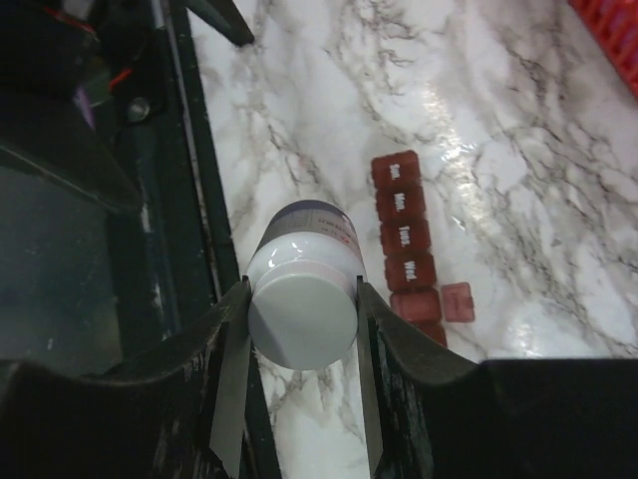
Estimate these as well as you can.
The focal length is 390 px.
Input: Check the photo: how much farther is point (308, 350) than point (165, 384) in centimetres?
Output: 7.7 cm.
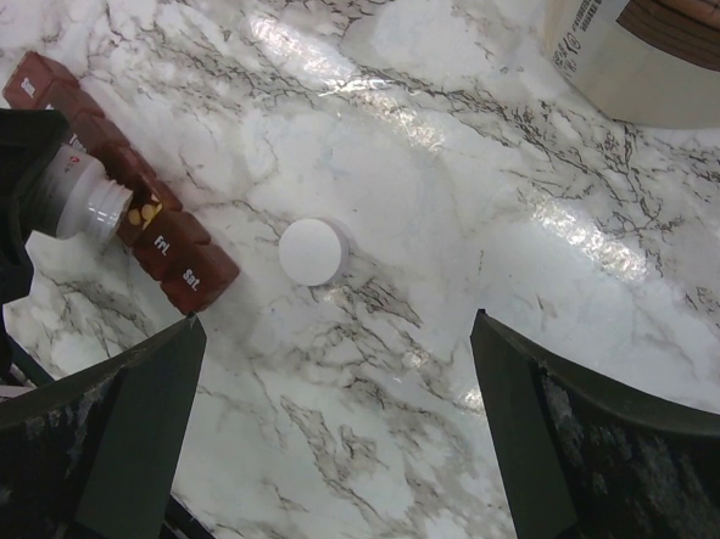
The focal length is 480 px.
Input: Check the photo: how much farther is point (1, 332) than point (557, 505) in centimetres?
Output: 14.2 cm.
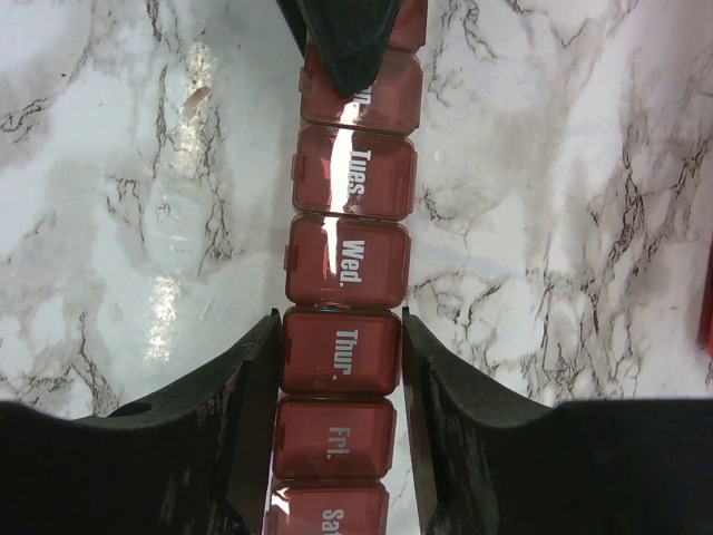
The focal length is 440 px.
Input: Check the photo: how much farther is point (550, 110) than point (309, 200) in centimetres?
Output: 8.3 cm.
